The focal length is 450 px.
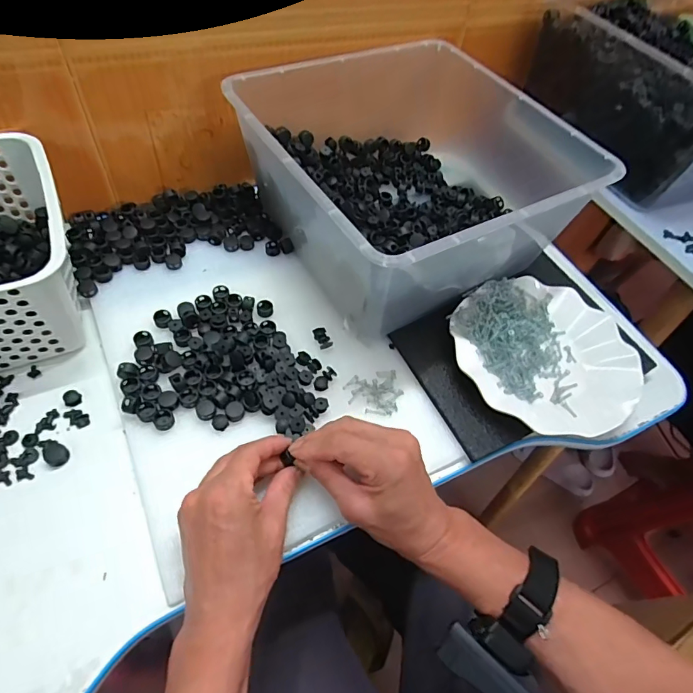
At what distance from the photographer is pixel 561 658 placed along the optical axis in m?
0.307

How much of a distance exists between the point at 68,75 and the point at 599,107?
1.946ft

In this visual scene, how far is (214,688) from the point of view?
0.269 meters

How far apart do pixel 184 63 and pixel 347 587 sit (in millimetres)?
899

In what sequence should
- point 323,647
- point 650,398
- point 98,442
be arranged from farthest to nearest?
point 650,398
point 323,647
point 98,442

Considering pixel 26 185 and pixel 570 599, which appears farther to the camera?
pixel 26 185

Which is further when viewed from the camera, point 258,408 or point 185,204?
point 185,204

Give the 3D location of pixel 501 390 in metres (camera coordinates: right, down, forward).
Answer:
(0.148, 0.042, 0.435)

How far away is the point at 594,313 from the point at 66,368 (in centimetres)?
54.4

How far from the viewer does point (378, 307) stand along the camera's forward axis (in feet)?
1.371

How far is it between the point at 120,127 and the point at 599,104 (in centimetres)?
56.3

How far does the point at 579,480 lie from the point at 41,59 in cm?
125.7

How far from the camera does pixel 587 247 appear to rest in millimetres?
1332

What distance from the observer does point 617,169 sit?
0.440 m

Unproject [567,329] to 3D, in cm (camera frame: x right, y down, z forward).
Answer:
(23.9, -1.8, 49.3)

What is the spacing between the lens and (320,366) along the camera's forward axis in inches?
17.34

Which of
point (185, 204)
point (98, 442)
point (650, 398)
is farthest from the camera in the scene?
point (185, 204)

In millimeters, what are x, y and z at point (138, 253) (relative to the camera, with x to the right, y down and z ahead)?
(-226, -100, 493)

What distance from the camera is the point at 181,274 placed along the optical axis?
0.491 m

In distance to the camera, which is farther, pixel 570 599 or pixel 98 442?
pixel 98 442

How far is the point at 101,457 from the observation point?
38.2 cm

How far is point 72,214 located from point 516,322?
0.511 metres

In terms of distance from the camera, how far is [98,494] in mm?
367
